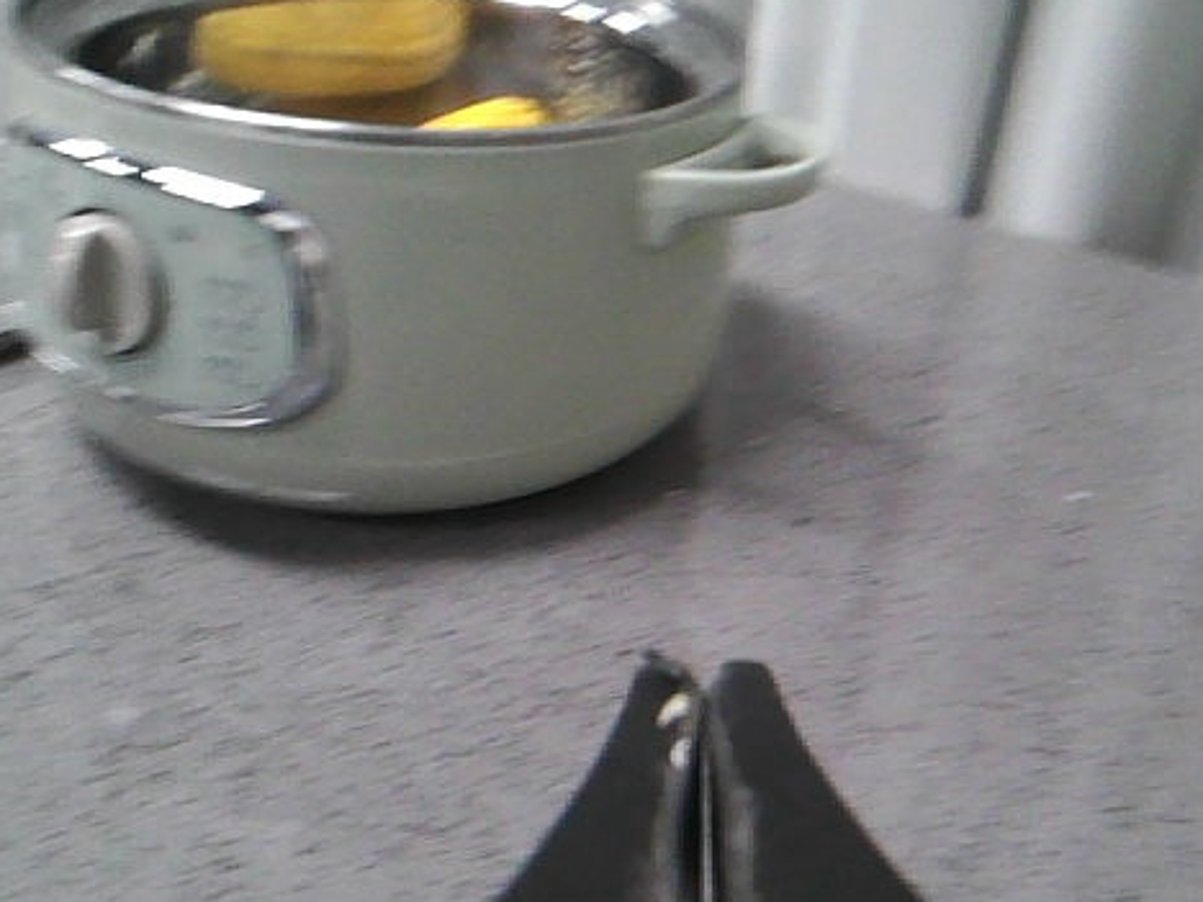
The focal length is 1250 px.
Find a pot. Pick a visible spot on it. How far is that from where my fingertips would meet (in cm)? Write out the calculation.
Where the fingertips would meet: at (708, 752), depth ~ 11.7 cm
Pot: at (433, 337), depth ~ 35.1 cm
Forward = object depth - fingertip depth = 35.1 - 11.7 = 23.4 cm
Right of the fingertips ~ -7.6 cm
Down from the fingertips ~ -5.2 cm
Straight-line distance = sqrt(forward**2 + right**2 + down**2) = sqrt(23.4**2 + (-7.6)**2 + (-5.2)**2) = 25.1 cm
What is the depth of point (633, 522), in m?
0.42
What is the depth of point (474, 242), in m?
0.34
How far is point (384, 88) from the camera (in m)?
0.51
